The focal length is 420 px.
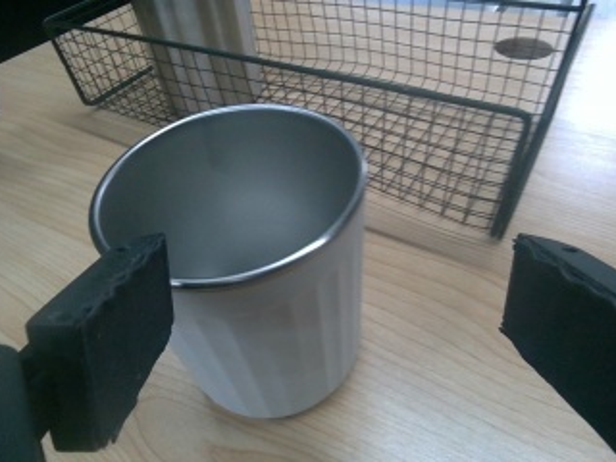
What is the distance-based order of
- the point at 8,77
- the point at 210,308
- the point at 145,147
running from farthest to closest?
1. the point at 8,77
2. the point at 145,147
3. the point at 210,308

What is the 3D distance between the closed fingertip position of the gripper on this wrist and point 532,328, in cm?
4.9

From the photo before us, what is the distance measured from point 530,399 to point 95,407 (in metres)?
0.172

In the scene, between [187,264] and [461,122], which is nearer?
[187,264]

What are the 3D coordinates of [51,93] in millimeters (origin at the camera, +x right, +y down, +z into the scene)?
(-268, -144, 429)

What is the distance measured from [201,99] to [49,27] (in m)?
0.136

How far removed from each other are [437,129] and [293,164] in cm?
18.4

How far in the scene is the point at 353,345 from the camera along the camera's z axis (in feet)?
0.564

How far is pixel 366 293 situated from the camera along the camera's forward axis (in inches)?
8.55

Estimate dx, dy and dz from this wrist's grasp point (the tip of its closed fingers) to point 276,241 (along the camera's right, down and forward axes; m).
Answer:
(-0.021, -0.002, 0.072)

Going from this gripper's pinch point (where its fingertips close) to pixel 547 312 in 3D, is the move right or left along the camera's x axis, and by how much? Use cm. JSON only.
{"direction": "right", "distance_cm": 3.8}

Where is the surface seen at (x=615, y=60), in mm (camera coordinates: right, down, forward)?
(262, -145, 358)

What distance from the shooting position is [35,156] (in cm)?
34.3

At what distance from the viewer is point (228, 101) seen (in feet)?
1.130

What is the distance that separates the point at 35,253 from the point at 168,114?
0.168m

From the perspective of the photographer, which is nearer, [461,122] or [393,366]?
[393,366]

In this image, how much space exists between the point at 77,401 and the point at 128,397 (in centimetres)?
1.1

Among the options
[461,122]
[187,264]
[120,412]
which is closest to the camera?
[120,412]

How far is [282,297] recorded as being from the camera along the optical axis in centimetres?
11.5

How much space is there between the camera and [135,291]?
0.242 ft

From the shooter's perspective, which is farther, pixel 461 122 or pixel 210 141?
pixel 461 122

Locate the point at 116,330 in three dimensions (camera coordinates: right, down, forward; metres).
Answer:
(-0.031, 0.016, 0.068)

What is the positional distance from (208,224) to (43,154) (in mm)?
251

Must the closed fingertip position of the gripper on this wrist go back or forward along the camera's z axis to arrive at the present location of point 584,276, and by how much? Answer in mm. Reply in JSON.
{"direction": "back", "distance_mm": 41}

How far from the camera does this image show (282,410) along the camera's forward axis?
166 mm

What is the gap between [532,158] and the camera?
20.4 centimetres

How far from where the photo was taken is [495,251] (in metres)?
0.229
